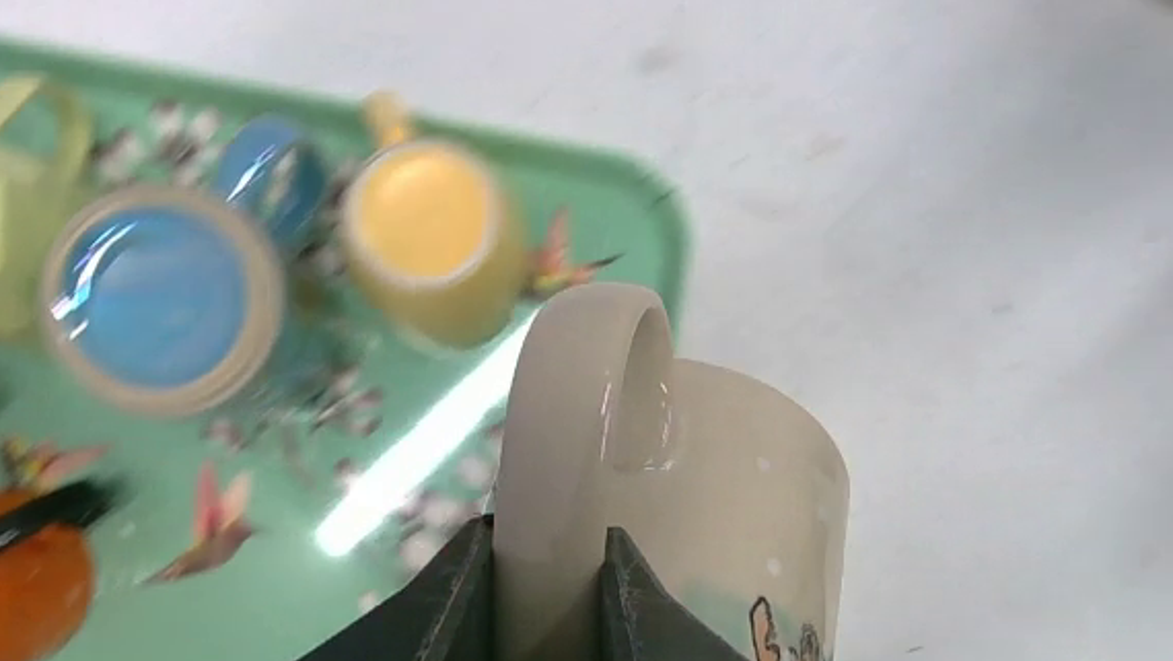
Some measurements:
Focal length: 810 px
If the camera pans right, does the green tray seen at 400,419 leave the frame later or earlier than whatever is at the centre right now?
Answer: earlier
Would tapping the blue-lined mug seen at 165,311 from the right move it closer to the middle of the image?
Answer: no
A graduated filter darkens the photo progressively toward its top edge. Which of the blue-lined mug seen at 165,311 or the orange mug seen at 7,554 gets darkened more?
Answer: the blue-lined mug
